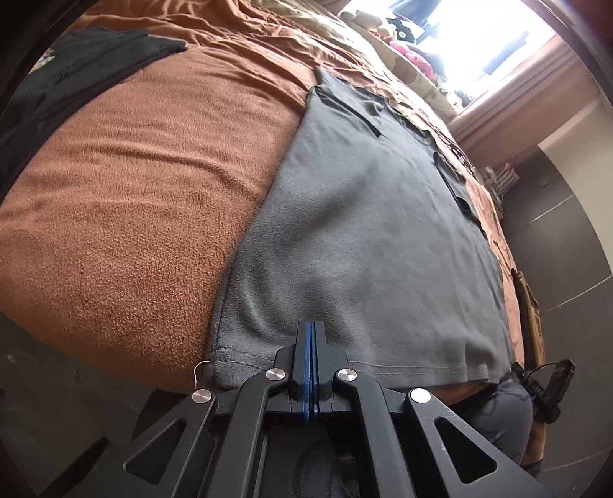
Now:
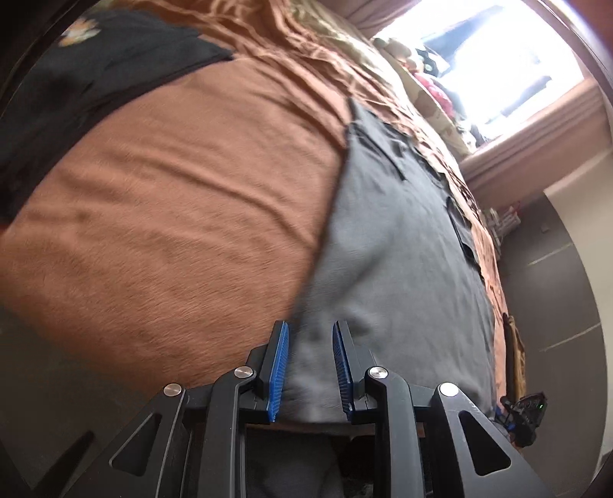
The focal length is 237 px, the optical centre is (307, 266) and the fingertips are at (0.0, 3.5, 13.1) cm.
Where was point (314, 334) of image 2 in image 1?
[258, 282]
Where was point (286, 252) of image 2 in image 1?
[226, 204]
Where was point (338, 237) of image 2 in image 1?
[288, 185]
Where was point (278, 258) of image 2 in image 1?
[217, 210]
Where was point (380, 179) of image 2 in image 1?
[348, 133]
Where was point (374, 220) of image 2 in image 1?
[338, 167]
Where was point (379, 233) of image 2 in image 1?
[344, 178]
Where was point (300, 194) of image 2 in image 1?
[248, 151]
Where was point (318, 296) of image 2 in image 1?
[260, 242]
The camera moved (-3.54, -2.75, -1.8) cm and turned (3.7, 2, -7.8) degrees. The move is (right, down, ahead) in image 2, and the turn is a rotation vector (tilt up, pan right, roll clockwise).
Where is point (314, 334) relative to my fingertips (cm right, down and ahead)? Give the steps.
In image 1: (258, 282)
Lens distortion: small
With the camera's turn undone = (258, 282) rotated by (-3.7, -2, 7.8) degrees = (246, 290)
Shift in x = 246 - 314 = -68 px
Pixels from centre = 246 - 307 = -61 px
Depth = (focal length × move right - pixels from centre × move ahead) / shift = (237 × (-3.54) - (-61) × (-1.8)) / (-68) = (-838.98 - 109.8) / (-68) = -948.78 / (-68) = 14.0 cm
Right of the camera = (x - centre x) × depth / focal length = (314 - 307) × 14.0 / 237 = 0.4 cm
Down from the camera = (y - centre y) × depth / focal length = (334 - 266) × 14.0 / 237 = 4.0 cm
From the fingertips = (right, down, depth) - fingertips = (0.4, 4.0, 14.0) - (0.0, 3.5, 13.1) = (0.4, 0.5, 0.9) cm
Would the fingertips close on that exact spot? maybe
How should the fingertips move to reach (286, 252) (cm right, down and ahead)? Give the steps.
In image 1: (226, 204)
Lens distortion: small
With the camera's turn undone = (226, 204) rotated by (-3.7, -2, 7.8) degrees = (226, 209)
Shift in x = 226 - 286 = -60 px
Pixels from centre = 226 - 307 = -81 px
Depth = (focal length × move right - pixels from centre × move ahead) / shift = (237 × (-3.54) - (-81) × (-1.8)) / (-60) = (-838.98 - 145.8) / (-60) = -984.78 / (-60) = 16.4 cm
Right of the camera = (x - centre x) × depth / focal length = (286 - 307) × 16.4 / 237 = -1.5 cm
Down from the camera = (y - centre y) × depth / focal length = (252 - 266) × 16.4 / 237 = -1.0 cm
From the fingertips = (right, down, depth) - fingertips = (-1.5, -1.0, 16.4) - (0.0, 3.5, 13.1) = (-1.5, -4.5, 3.3) cm
Would the fingertips close on that exact spot? no
